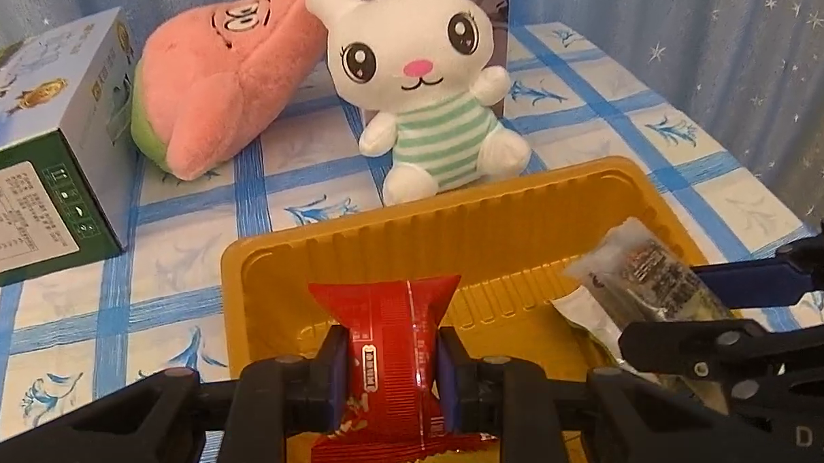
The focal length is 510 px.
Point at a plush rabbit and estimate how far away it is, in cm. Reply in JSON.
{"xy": [407, 55], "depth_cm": 33.3}
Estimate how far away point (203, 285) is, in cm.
35.4
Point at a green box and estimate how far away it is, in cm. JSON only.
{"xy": [15, 187], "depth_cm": 30.4}
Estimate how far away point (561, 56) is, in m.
0.567
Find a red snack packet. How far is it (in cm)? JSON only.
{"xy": [392, 423], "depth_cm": 13.0}
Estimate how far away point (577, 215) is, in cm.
32.8
